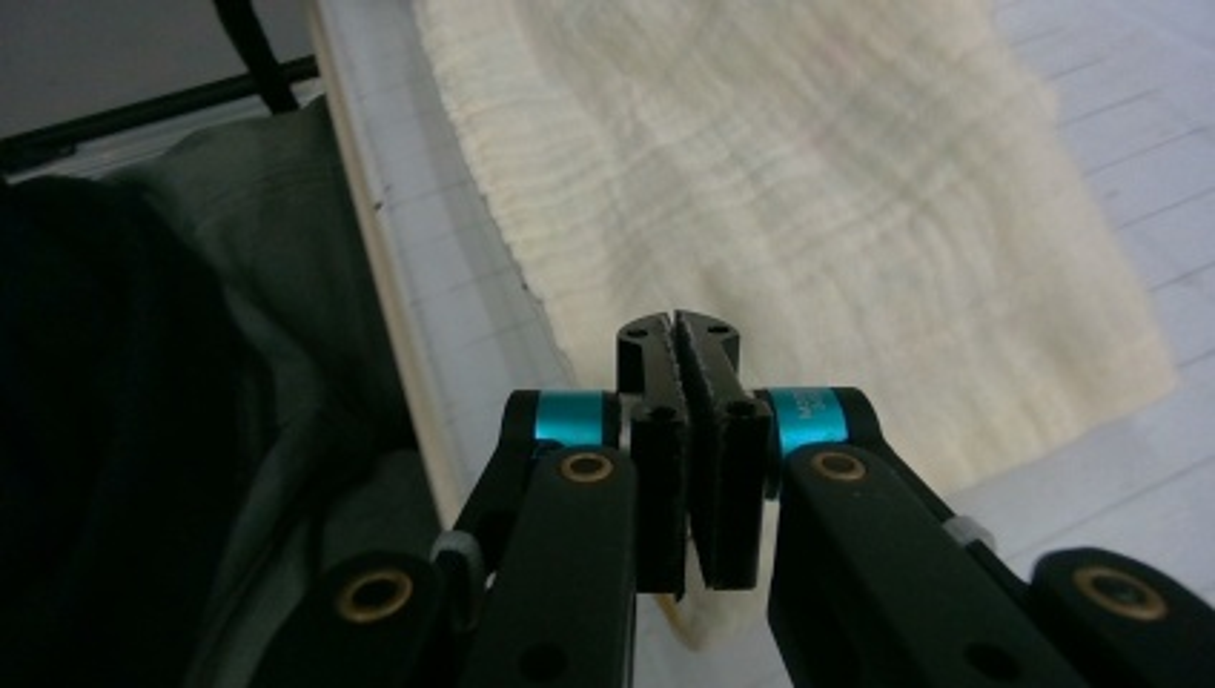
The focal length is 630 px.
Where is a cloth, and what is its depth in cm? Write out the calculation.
Location: (778, 164)
Opposite edges: (511, 246), (1116, 246)
Size in pixels = 1116 - 511 = 605 px
Real size: about 16.5 cm
Depth = focal length * real size / size in pixels = 630 * 16.5 / 605 = 17.2 cm
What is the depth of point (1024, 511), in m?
0.132
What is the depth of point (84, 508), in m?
0.186
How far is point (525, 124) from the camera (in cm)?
20.4
